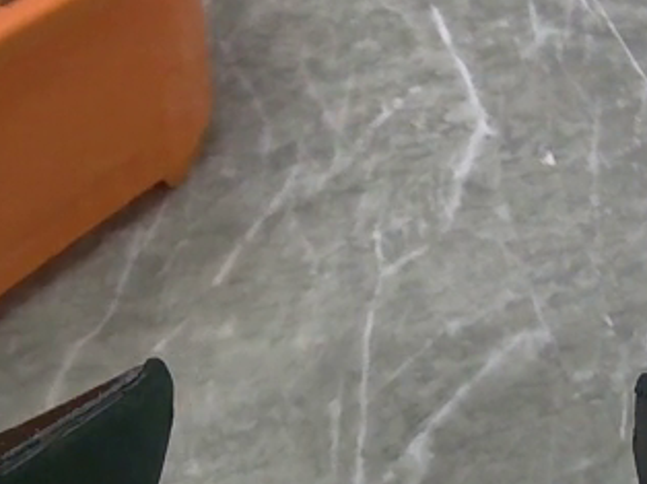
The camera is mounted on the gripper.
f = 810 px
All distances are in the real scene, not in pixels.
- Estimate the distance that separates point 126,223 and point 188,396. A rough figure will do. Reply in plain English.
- The segment joining point 126,223 and point 188,396 has a length of 4 in.
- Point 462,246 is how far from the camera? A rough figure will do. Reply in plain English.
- The distance between the camera and point 462,246 comes out to 17 in.
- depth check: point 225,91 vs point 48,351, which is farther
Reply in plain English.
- Checking point 225,91 against point 48,351, the farther from the camera turns out to be point 225,91.
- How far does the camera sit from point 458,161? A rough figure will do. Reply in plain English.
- Seen from the camera, point 458,161 lies at a depth of 18 in.
